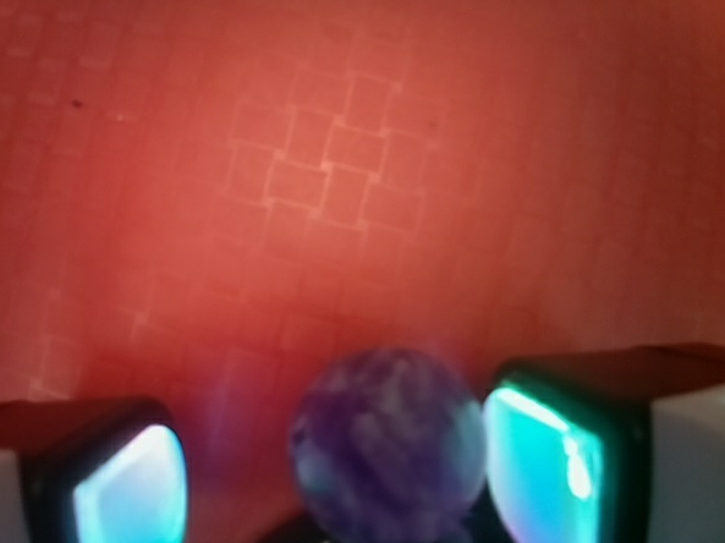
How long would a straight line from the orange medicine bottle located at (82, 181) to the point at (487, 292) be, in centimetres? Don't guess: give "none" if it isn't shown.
none
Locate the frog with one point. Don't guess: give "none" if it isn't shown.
none
